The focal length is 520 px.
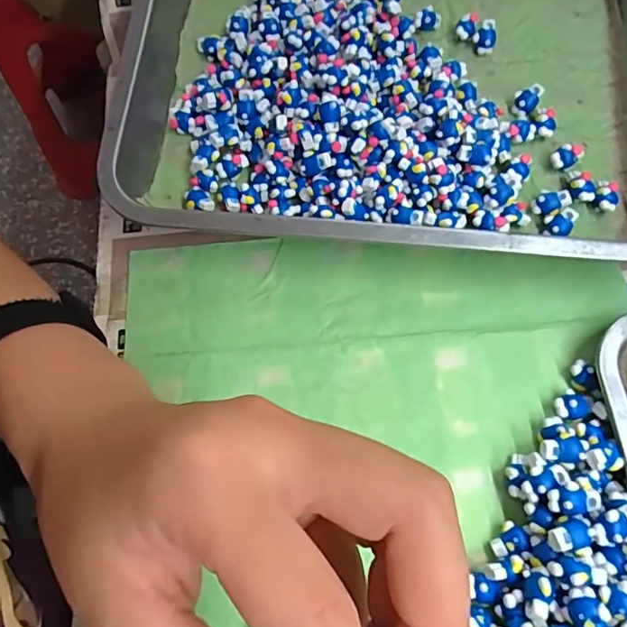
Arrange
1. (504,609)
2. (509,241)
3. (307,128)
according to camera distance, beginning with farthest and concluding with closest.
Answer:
1. (307,128)
2. (509,241)
3. (504,609)

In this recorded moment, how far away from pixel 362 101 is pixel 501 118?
3.64 inches

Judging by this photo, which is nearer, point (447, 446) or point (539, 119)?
point (447, 446)

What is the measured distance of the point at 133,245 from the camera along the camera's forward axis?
341mm

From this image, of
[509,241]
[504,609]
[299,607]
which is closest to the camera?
[299,607]

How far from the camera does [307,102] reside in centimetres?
33.6

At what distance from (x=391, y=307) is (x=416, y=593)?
21.7cm

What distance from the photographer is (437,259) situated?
335 millimetres

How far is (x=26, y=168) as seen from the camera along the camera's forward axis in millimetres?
1426

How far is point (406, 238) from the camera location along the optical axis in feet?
0.955

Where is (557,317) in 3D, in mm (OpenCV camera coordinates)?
(142, 1, 319)

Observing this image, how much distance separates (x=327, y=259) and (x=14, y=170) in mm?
1471

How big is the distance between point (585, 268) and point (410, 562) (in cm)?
27.3

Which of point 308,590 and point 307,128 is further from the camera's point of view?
point 307,128

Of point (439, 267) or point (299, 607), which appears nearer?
point (299, 607)

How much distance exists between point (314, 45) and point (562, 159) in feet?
0.588

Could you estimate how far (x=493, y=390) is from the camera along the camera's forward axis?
303 mm

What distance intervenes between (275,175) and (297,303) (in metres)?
0.084

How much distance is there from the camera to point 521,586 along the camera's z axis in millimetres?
252

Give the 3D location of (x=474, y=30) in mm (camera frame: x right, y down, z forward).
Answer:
(112, -199, 369)

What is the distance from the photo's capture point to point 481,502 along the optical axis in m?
0.284

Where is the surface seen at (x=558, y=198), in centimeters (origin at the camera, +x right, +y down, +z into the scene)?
(15.0, -7.2, 33.1)

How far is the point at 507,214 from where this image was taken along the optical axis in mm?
329
